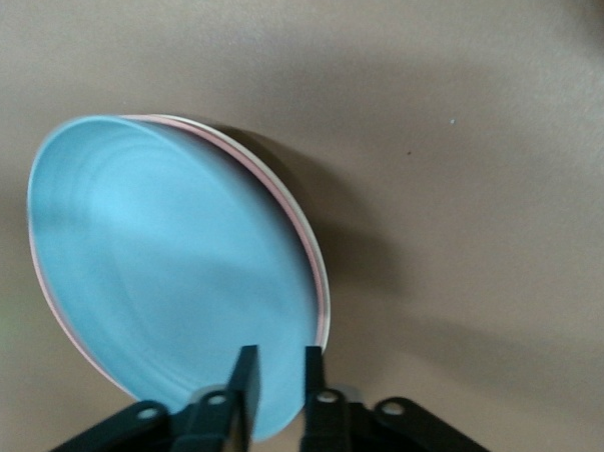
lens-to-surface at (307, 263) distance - 0.196 meters
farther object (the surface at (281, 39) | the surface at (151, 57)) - The surface at (151, 57)
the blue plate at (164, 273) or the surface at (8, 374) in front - The blue plate at (164, 273)
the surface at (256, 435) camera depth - 0.220 meters
